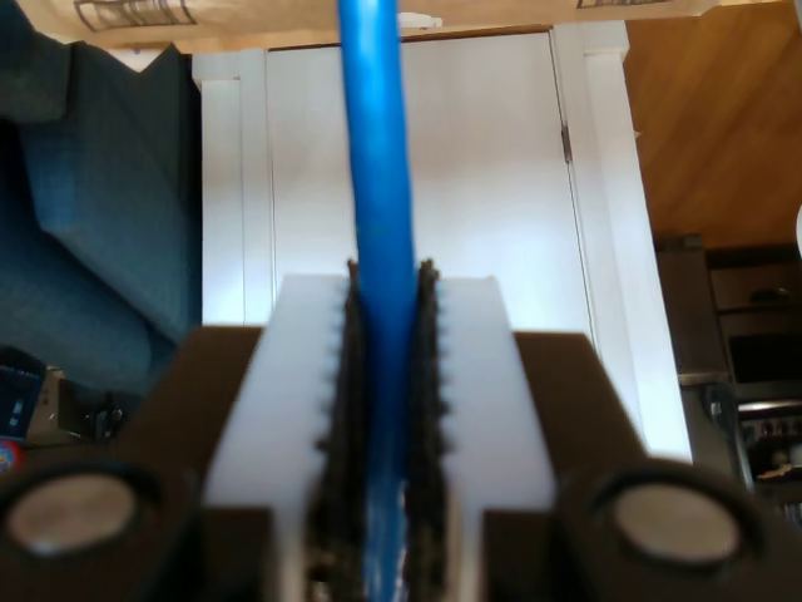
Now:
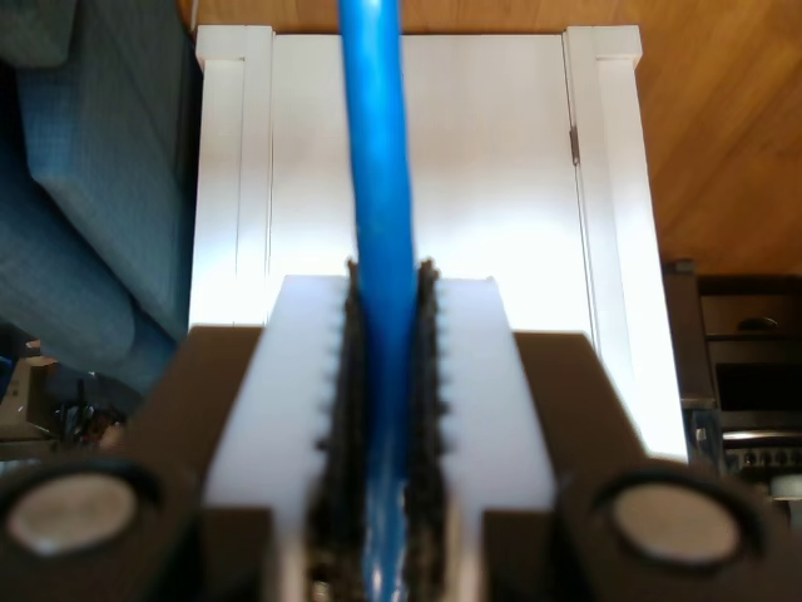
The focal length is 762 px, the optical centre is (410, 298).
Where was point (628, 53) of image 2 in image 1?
[615, 47]
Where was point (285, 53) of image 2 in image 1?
[280, 67]
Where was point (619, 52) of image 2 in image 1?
[606, 46]
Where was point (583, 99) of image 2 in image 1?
[573, 96]
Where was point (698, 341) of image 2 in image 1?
[709, 315]
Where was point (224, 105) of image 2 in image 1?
[224, 125]
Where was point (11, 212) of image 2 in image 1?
[25, 262]
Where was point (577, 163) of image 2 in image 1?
[569, 161]
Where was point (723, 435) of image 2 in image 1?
[739, 407]
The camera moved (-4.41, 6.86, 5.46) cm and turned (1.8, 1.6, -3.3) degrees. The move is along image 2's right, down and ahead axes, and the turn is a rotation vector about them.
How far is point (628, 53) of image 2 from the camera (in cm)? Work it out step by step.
Same point in image 1: (615, 47)
Lens distortion: small
With the camera's turn undone = (615, 47) rotated by (-1.8, -1.6, 3.3) degrees = (604, 86)
Parallax in y = 86 - 53 = 33 px
Pixels from centre = 86 - 298 = -212 px
Depth = (focal length * move down - pixels from centre * move ahead) / parallax = (762 * 6.86 - (-212) * 5.46) / 33 = (5227.32 - (-1157.52)) / 33 = 6384.84 / 33 = 193.5 cm
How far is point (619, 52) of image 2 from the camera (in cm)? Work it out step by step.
Same point in image 1: (606, 46)
Lens distortion: small
With the camera's turn undone = (606, 46) rotated by (-1.8, -1.6, 3.3) degrees = (595, 85)
Parallax in y = 85 - 52 = 33 px
Pixels from centre = 85 - 298 = -213 px
Depth = (focal length * move down - pixels from centre * move ahead) / parallax = (762 * 6.86 - (-213) * 5.46) / 33 = (5227.32 - (-1162.98)) / 33 = 6390.3 / 33 = 193.6 cm
